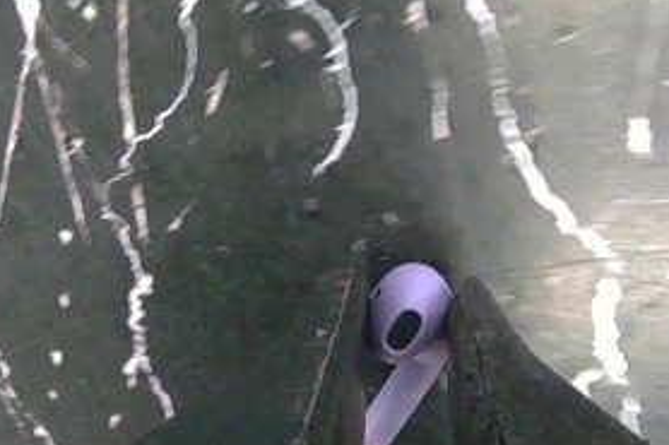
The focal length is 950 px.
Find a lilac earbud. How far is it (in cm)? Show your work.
Pixel: (407, 306)
Endpoints: (411, 263), (411, 352)
Apparent span = 352 - 263 = 89 px
Real span: about 1.4 cm
Depth = focal length * real span / apparent span = 950 * 1.4 / 89 = 14.9 cm
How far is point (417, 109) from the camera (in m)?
0.156
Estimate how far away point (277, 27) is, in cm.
15.3
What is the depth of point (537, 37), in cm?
15.4
